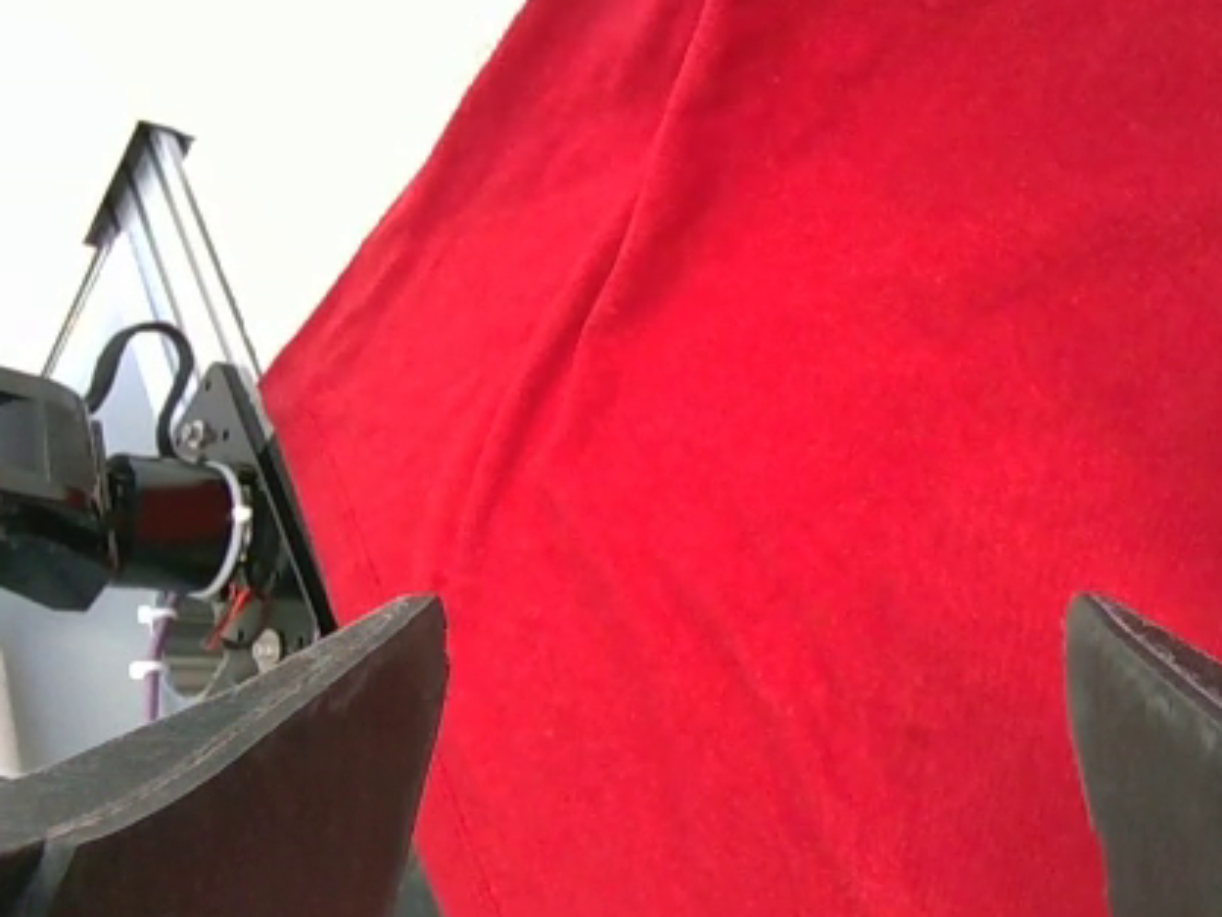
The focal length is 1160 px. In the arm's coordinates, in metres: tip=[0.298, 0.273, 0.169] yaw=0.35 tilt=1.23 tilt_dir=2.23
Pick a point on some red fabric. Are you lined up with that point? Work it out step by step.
Red fabric: at (1011, 183)
Spot straight below the gripper: (1176, 682)
Gap right in the picture ≈ -0.033 m
Gap up in the picture ≈ 0.132 m
Picture right, in the arm's axes = (cos(yaw), sin(yaw)) = (cos(0.35), sin(0.35)) = (0.939, 0.343)
Picture up, in the arm's axes = (-sin(yaw), cos(yaw)) = (-0.343, 0.939)
Move = gap right × picture right + gap up × picture up = -0.033 × (0.939, 0.343) + 0.132 × (-0.343, 0.939) = (-0.076, 0.113) m
Goal = tip + move = (0.298, 0.273) + (-0.076, 0.113) = (0.222, 0.386) m
Distance to move = √((-0.076)² + 0.113²) = 0.136 m
Lined up (within 0.02 m)? 0.136 ≥ 0.02, so no
